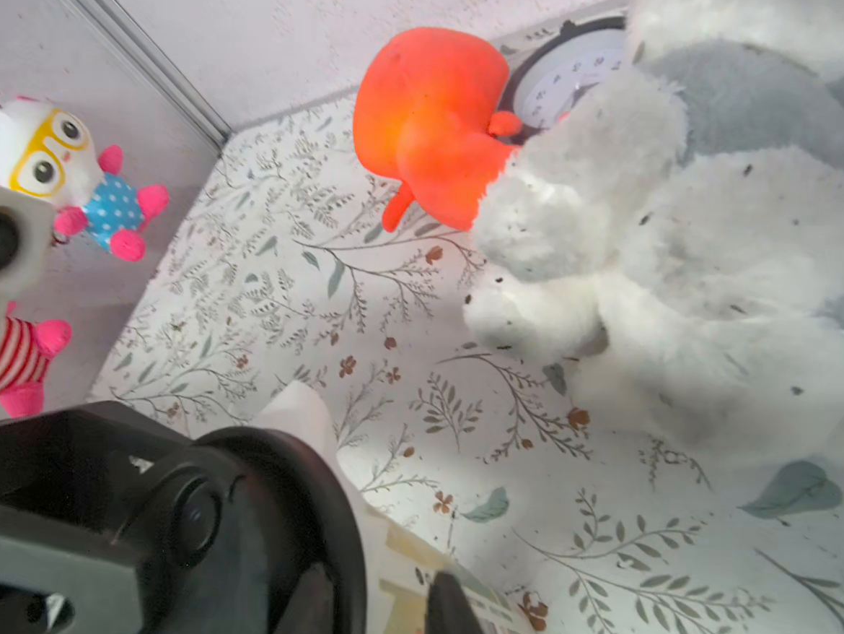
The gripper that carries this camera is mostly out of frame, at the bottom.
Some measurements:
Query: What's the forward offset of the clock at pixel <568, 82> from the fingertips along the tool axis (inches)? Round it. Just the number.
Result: 13
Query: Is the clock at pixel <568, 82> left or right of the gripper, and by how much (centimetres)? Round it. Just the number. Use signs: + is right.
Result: 13
